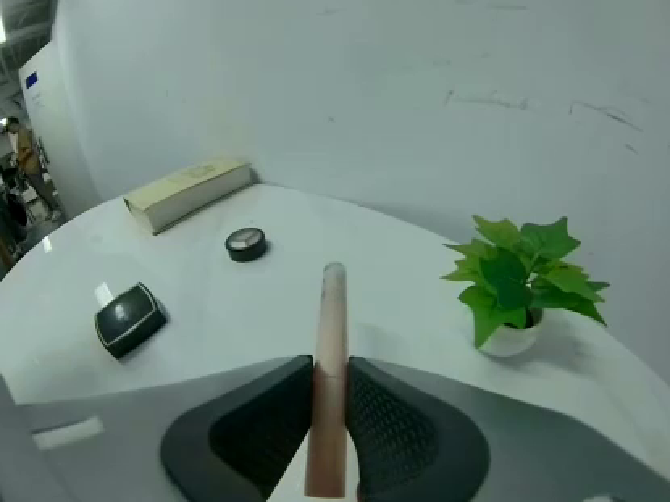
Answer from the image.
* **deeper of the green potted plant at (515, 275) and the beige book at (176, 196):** beige book
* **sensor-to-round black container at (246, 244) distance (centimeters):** 27.9
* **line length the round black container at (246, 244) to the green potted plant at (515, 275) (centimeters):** 26.5
